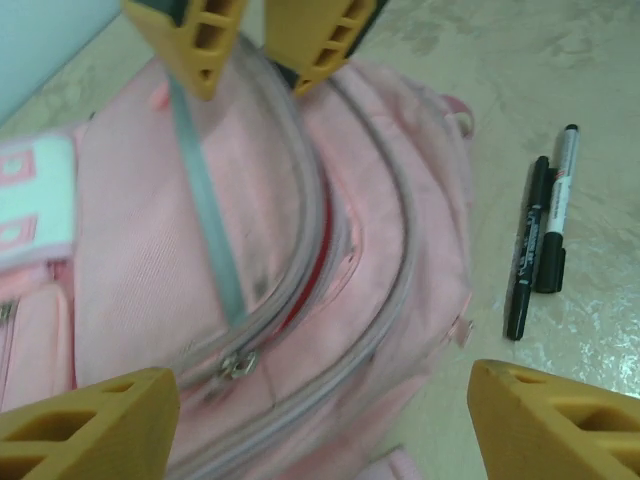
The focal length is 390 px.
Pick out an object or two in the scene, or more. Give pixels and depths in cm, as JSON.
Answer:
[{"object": "zipped seams", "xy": [240, 362], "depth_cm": 14.3}]

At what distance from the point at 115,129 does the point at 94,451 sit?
0.232 meters

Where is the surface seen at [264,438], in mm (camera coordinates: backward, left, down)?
(-148, 20, 76)

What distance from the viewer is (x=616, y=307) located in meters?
0.223

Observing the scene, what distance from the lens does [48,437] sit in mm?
72

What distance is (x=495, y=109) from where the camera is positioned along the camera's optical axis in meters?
0.324

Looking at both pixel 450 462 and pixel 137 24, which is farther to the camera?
pixel 450 462

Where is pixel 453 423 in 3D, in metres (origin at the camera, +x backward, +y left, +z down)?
(-0.208, -0.074, 0.100)

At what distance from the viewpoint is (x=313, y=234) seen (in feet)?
0.482

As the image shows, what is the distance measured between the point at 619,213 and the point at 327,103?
0.677ft

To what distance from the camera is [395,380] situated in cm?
17.0

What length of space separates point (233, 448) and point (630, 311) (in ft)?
0.743

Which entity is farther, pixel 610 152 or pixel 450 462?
pixel 610 152

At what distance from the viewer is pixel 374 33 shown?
41.7cm

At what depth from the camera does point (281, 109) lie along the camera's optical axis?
16.4cm

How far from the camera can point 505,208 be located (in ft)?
0.891

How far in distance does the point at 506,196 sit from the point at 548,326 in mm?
96

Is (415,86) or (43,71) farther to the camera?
(43,71)
